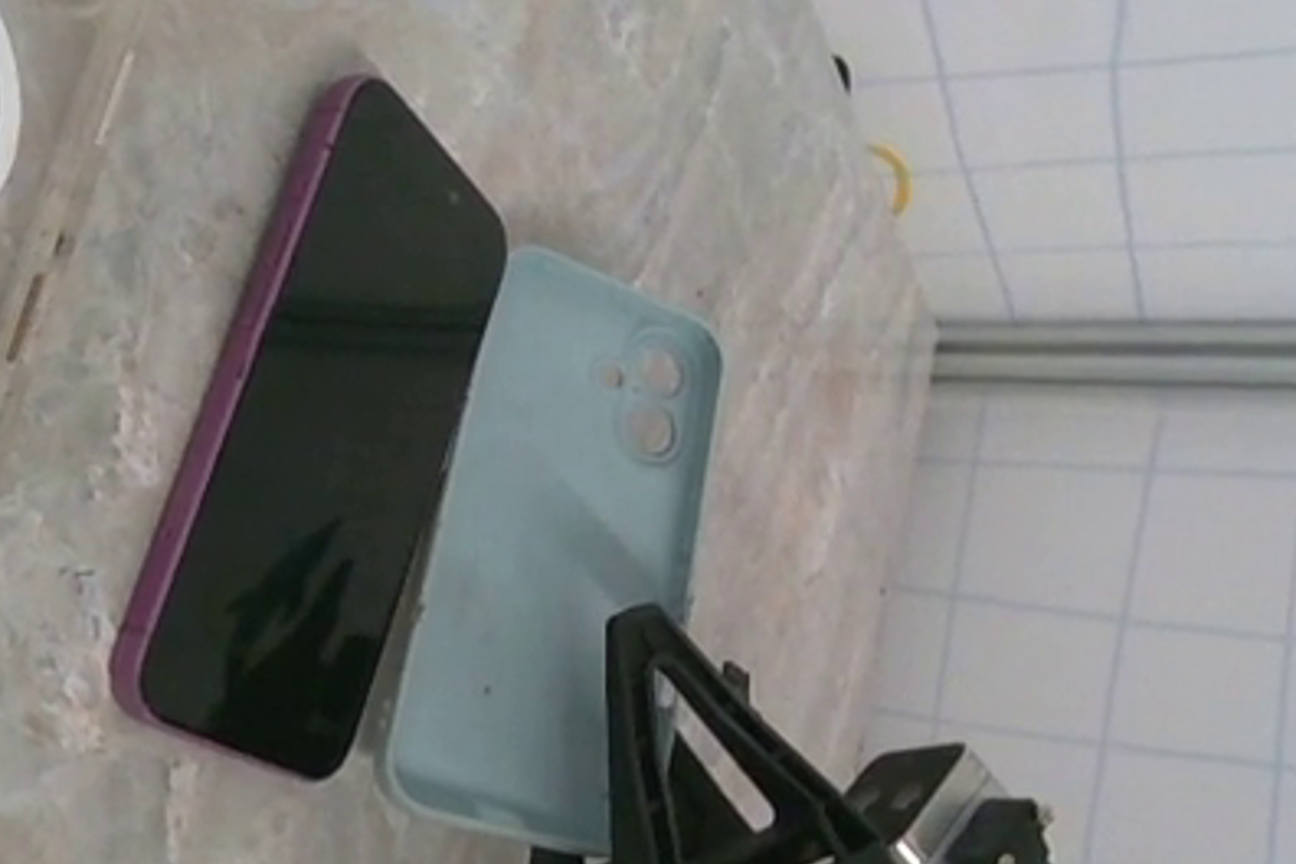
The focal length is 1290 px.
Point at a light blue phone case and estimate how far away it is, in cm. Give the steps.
Pixel: (551, 561)
Endpoints: (495, 831), (631, 289)
Span in pixels = sqrt((631 - 495)^2 + (831 - 289)^2) = 559 px
Physical span ≈ 15.0 cm
Distance = focal length * physical span / span in pixels = 1290 * 15.0 / 559 = 34.6 cm
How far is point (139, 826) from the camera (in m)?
0.25
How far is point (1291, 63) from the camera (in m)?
0.53
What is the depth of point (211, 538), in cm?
25.2
